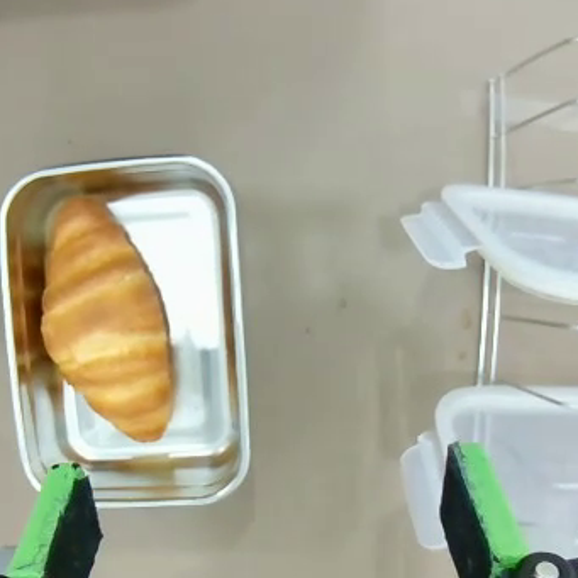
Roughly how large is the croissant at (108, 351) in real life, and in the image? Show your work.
True size ≈ 13.8 cm
Edges: (78, 199), (125, 434)
Apparent size = sqrt((125 - 78)^2 + (434 - 199)^2) = 240 px
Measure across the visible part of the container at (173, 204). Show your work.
True size ≈ 13.2 cm
Edges: (7, 341), (240, 326)
Apparent size = sqrt((240 - 7)^2 + (341 - 326)^2) = 233 px
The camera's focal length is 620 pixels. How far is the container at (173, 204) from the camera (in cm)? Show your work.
Depth = focal length * true size / apparent size = 620 * 13.2 / 233 = 35.1 cm
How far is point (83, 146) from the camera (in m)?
0.360
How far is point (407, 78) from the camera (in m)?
0.355
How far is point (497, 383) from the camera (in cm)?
37.3
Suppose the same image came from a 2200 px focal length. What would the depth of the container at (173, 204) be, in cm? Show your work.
Depth = focal length * true size / apparent size = 2200 * 13.2 / 233 = 124.6 cm
